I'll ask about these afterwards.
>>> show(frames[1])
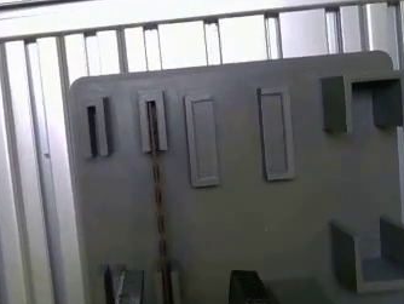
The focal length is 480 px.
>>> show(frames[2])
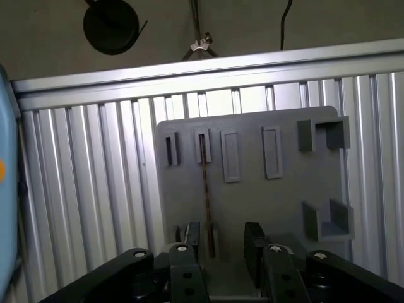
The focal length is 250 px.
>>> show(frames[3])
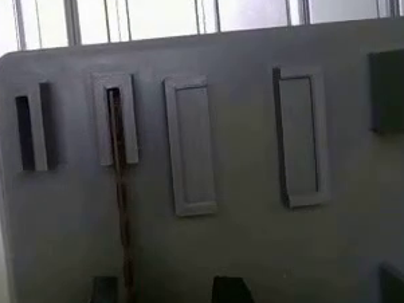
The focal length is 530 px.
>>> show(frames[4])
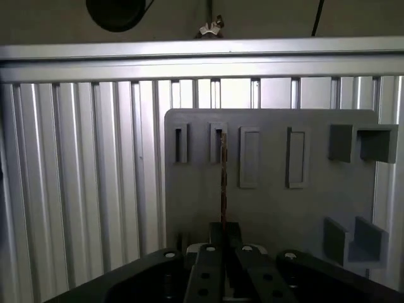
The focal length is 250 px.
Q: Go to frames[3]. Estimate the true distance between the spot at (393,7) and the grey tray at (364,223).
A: approx. 96 mm
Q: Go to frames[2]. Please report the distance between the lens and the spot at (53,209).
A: approx. 302 mm
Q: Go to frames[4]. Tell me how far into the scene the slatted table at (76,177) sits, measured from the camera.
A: approx. 256 mm
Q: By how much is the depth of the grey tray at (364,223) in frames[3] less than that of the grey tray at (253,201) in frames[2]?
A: 45 mm
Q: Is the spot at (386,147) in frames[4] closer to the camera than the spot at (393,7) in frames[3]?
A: yes
